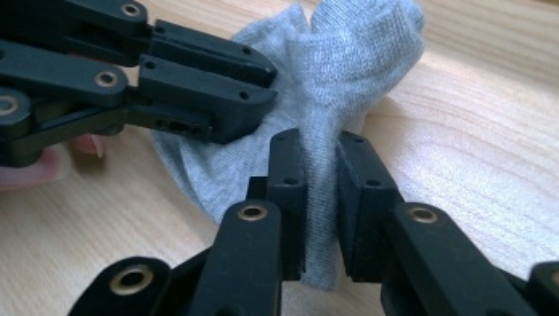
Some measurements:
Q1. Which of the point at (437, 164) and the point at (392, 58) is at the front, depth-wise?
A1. the point at (392, 58)

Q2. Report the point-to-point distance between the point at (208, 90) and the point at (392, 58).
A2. roughly 0.048 meters

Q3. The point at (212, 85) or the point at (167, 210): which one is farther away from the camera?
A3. the point at (167, 210)

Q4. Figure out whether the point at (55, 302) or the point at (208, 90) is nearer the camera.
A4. the point at (208, 90)

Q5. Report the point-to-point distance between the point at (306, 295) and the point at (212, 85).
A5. roughly 0.065 meters

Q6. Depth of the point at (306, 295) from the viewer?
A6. roughly 0.103 meters

